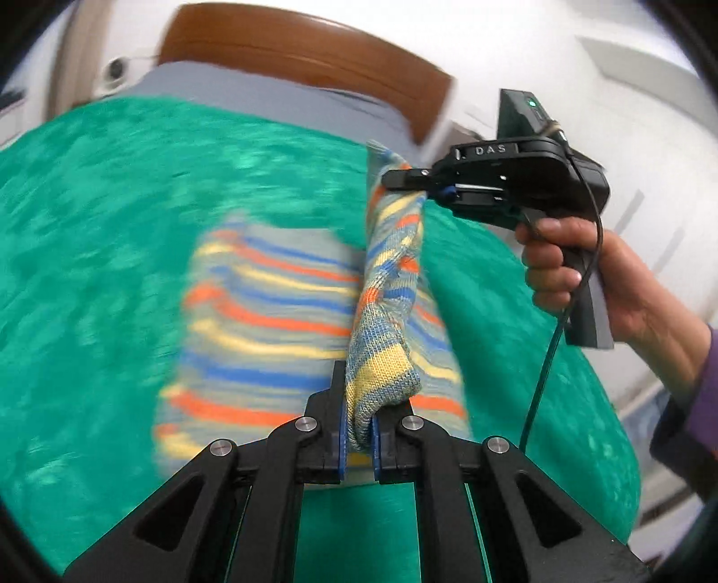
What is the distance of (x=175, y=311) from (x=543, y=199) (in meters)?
0.31

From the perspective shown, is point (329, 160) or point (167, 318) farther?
point (329, 160)

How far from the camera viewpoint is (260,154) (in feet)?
1.60

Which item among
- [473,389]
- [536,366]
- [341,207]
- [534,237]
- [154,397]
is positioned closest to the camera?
[154,397]

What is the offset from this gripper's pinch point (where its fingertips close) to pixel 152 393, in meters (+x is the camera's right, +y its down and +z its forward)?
(-0.137, 0.031, 0.010)

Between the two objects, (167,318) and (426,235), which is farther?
(426,235)

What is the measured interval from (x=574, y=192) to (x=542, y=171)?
35mm

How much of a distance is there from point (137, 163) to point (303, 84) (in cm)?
132.8

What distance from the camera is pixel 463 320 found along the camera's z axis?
33.9 cm

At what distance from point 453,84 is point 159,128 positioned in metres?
1.86

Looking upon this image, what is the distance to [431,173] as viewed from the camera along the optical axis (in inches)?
8.35

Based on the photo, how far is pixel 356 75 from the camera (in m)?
1.23

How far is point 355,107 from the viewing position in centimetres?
120.5

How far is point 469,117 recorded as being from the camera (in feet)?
5.24

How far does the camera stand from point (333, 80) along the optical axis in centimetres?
122.4

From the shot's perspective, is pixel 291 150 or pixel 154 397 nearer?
pixel 154 397

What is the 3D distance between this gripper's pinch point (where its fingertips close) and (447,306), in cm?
24.7

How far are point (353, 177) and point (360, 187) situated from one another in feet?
0.17

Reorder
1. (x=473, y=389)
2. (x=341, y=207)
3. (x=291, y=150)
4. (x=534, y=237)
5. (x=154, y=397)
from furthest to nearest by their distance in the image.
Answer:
1. (x=291, y=150)
2. (x=341, y=207)
3. (x=473, y=389)
4. (x=534, y=237)
5. (x=154, y=397)

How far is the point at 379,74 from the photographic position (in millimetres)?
1254

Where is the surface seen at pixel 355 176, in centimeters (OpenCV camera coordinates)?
(-0.1, -26.9, 57.9)

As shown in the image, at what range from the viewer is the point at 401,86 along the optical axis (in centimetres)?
131.9

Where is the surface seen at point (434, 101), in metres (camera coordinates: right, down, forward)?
(0.509, -1.260, 1.399)

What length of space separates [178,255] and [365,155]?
71.0 centimetres

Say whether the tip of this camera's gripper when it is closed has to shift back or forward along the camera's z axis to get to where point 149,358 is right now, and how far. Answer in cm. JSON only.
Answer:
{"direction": "forward", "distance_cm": 2.5}

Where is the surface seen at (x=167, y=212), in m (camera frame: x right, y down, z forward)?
(-0.225, -0.100, 0.263)

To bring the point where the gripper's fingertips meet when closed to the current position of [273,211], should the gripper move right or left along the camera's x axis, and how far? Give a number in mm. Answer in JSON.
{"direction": "left", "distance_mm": 112}
